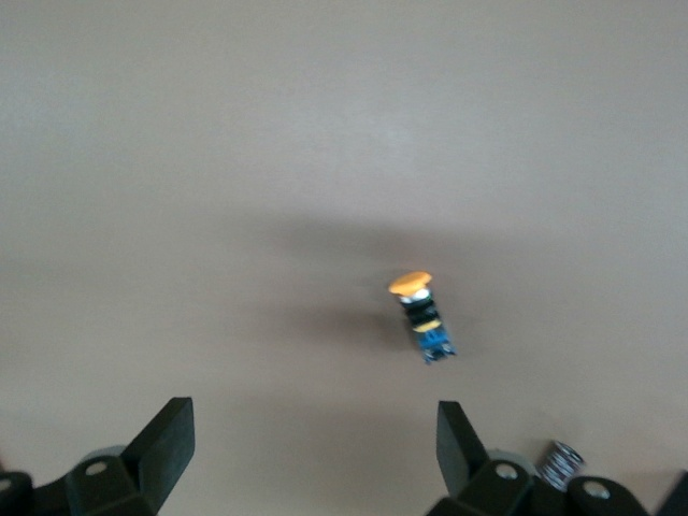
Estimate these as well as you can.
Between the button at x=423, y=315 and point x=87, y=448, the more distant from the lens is point x=87, y=448.
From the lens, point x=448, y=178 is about 38.1 cm away.
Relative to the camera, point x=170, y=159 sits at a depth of 39.8 cm.
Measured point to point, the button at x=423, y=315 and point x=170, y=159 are 28.1 cm apart.
